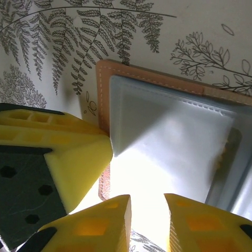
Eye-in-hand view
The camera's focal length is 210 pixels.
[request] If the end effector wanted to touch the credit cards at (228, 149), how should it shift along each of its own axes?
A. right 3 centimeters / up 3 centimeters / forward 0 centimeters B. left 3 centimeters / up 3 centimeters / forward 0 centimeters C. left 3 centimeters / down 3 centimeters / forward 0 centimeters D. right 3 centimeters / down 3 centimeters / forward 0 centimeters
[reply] A
